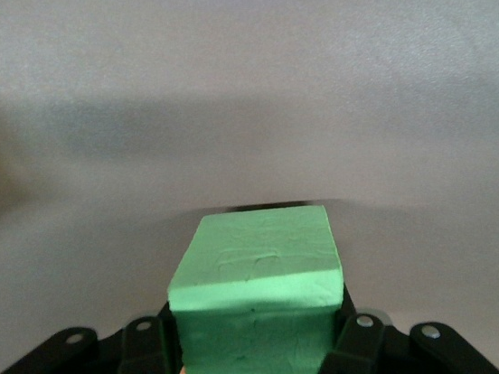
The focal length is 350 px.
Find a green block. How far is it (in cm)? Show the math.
Pixel: (255, 290)
Edge pixels: (168, 289), (343, 289)
Size in pixels = 343 - 168 = 175 px
True size ≈ 5.9 cm
Depth = focal length × true size / size in pixels = 350 × 5.9 / 175 = 11.8 cm
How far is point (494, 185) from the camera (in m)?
0.185
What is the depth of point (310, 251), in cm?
13.3
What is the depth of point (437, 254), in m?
0.193
